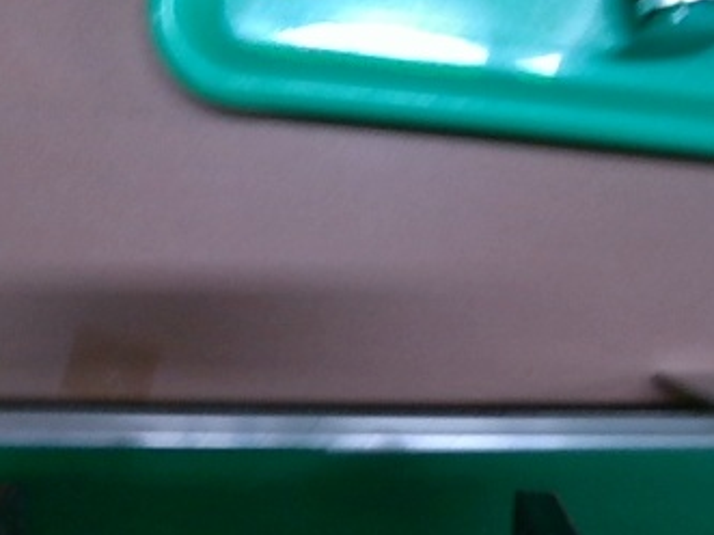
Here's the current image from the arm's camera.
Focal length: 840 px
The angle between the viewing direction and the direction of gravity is 9°.
